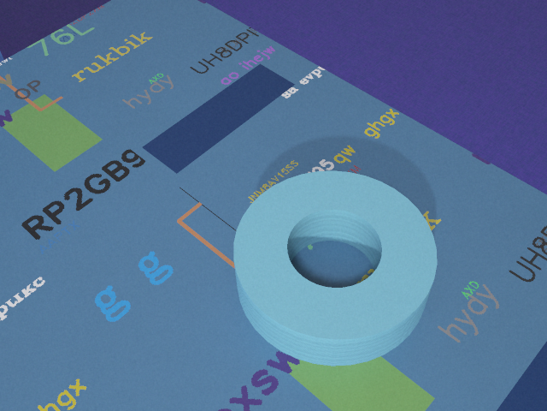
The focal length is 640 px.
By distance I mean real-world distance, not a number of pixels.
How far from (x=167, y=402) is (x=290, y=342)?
4.3 centimetres

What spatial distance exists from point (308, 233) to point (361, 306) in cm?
4.1

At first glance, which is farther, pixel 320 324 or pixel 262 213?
pixel 262 213

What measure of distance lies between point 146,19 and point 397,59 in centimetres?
137.1

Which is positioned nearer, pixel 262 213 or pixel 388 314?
pixel 388 314

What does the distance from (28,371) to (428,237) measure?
141 millimetres

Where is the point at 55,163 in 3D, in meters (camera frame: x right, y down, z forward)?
(-0.091, -0.017, 0.268)

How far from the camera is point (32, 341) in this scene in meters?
0.218

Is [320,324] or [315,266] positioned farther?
[315,266]

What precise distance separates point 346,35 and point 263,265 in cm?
155.5

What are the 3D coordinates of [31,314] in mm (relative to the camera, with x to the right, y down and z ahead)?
(-85, 38, 224)

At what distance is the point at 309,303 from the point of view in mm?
203

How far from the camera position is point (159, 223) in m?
0.248

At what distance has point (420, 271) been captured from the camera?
209 mm

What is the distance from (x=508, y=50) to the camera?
1.630 m

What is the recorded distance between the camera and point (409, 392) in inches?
8.03

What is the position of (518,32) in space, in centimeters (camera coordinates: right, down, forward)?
(64.2, -45.1, 167.5)

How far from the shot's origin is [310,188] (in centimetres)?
23.2

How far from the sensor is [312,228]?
23.2 cm

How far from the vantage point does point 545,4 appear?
1749mm
